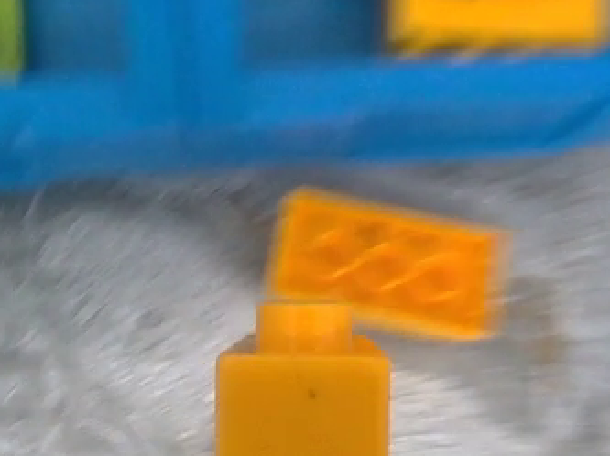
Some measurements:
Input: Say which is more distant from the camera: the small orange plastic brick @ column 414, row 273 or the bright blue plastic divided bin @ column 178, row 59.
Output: The small orange plastic brick, it's more distant.
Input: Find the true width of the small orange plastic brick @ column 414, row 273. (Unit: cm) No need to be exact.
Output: It's about 3 centimeters across.
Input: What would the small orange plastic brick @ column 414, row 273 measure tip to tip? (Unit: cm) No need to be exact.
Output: Probably 7 centimeters.
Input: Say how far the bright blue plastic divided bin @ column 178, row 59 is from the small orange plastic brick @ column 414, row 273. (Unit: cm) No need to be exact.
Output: Straight line: 9 centimeters.
